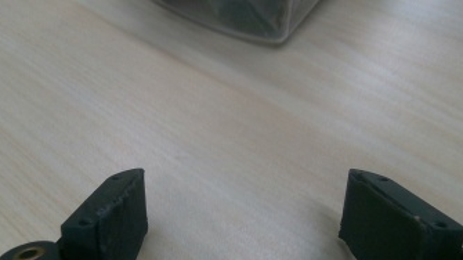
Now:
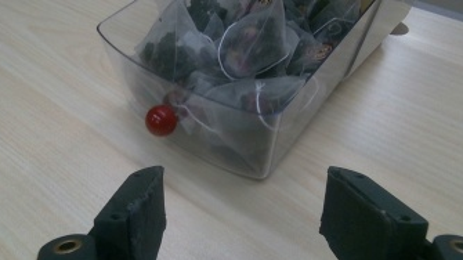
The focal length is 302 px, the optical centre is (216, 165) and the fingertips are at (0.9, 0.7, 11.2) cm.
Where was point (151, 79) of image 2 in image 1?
out of view
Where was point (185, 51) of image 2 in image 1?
out of view
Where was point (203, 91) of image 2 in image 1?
out of view
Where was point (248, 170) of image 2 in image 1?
[263, 34]
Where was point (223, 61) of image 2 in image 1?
out of view
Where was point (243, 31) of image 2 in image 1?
out of view
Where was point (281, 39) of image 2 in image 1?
out of view
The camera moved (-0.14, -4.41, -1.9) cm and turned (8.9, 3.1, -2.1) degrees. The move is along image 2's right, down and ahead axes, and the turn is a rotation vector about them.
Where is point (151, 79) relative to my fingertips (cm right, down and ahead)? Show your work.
Match in image 1: out of view, so can't triangulate
Depth ≈ 15.6 cm
Right of the camera = (x - centre x) * depth / focal length = (151 - 216) * 15.6 / 302 = -3.4 cm
Down from the camera = (y - centre y) * depth / focal length = (79 - 165) * 15.6 / 302 = -4.4 cm
Offset = (right, down, depth) - fingertips = (-3.4, -4.4, 15.6) - (0.9, 0.7, 11.2) = (-4.3, -5.1, 4.4) cm
Between the fingers? no
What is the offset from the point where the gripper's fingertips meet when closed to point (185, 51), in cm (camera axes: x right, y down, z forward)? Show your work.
Match in image 1: out of view, so can't triangulate
Depth ≈ 18.1 cm
Right of the camera = (x - centre x) * depth / focal length = (185 - 216) * 18.1 / 302 = -1.9 cm
Down from the camera = (y - centre y) * depth / focal length = (51 - 165) * 18.1 / 302 = -6.8 cm
Offset = (right, down, depth) - fingertips = (-1.9, -6.8, 18.1) - (0.9, 0.7, 11.2) = (-2.8, -7.5, 6.9) cm
Between the fingers? no
